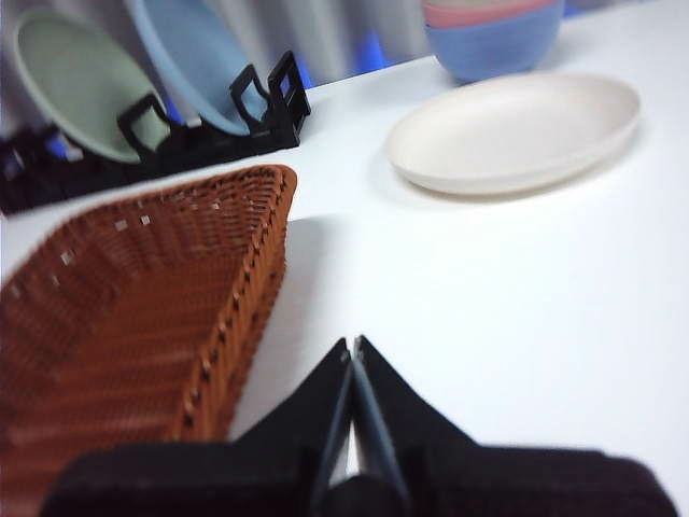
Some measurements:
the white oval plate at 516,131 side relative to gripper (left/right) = right
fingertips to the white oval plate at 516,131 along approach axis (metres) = 0.34
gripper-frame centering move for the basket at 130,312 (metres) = 0.17 left / 0.10 down
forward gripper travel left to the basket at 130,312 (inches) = 9
